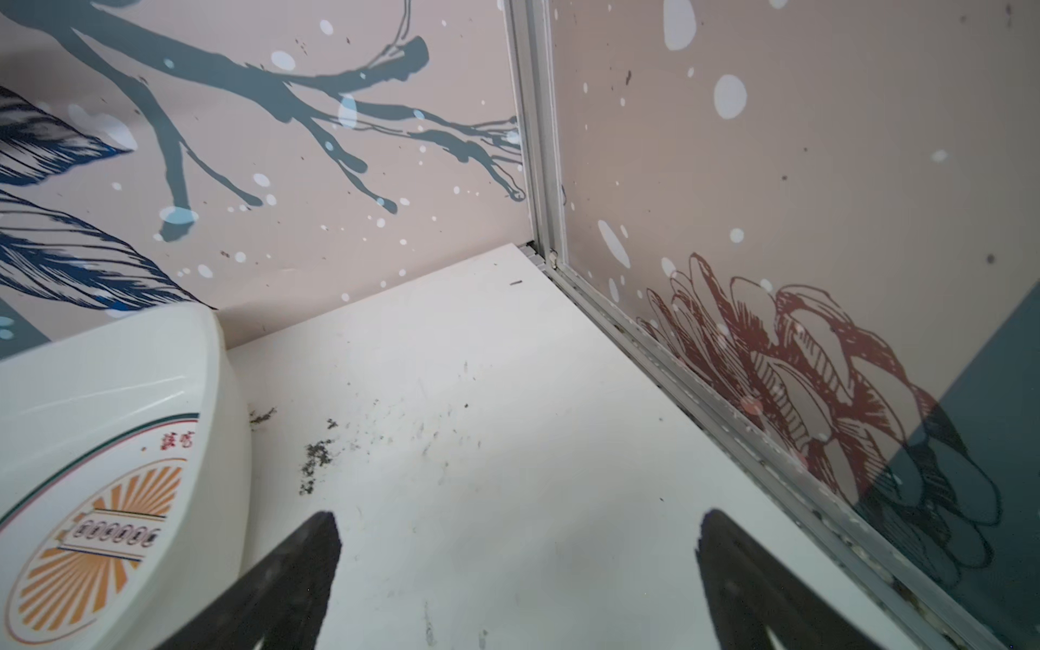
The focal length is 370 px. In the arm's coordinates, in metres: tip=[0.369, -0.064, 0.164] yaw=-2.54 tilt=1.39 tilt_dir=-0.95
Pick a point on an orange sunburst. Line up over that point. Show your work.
Orange sunburst: pixel (96, 534)
Spot straight below the gripper: below the picture
Offset right in the picture ≈ -0.335 m
Offset up in the picture ≈ 0.086 m
Picture right, in the arm's axes = (cos(yaw), sin(yaw)) = (cos(-2.54), sin(-2.54)) = (-0.824, -0.566)
Picture up, in the arm's axes = (-sin(yaw), cos(yaw)) = (0.566, -0.824)
Move = offset right × picture right + offset up × picture up = -0.335 × (-0.824, -0.566) + 0.086 × (0.566, -0.824) = (0.325, 0.119) m
New position = tip + move = (0.369, -0.064) + (0.325, 0.119) = (0.694, 0.055) m
Distance to move = √(0.325² + 0.119²) = 0.346 m
Lined up to begin with (within 0.02 m)? 0.346 ≥ 0.02, so no
